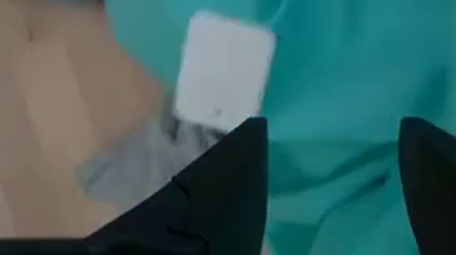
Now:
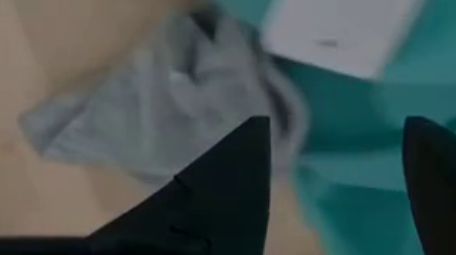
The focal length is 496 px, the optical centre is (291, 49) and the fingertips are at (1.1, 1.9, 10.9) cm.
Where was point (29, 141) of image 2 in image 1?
[81, 185]
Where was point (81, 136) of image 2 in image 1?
[111, 181]
